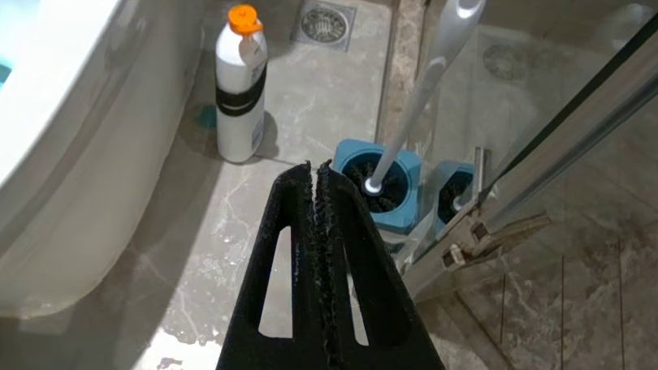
Query: please estimate depth for pixel 641,69
Result: 254 mm
Query: What's the spatial distance between pixel 641,69 and pixel 156,40?
Result: 527 mm
Query: Is it the case that pixel 54,2 is closer to the camera than pixel 577,302?
Result: yes
Query: what depth is pixel 111,182 at
Result: 578 mm
